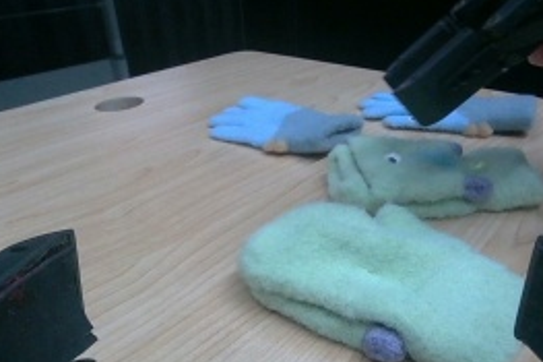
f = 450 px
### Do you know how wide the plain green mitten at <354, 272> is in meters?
about 0.104 meters

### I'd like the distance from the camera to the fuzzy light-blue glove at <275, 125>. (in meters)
about 0.350 meters

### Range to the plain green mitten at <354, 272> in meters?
about 0.180 meters

